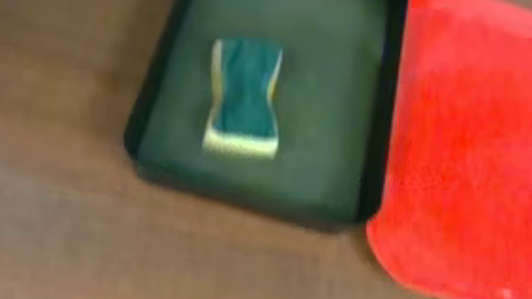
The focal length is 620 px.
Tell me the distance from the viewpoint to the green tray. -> 53.6 centimetres
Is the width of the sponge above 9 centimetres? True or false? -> false
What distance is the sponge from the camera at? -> 46.4 centimetres
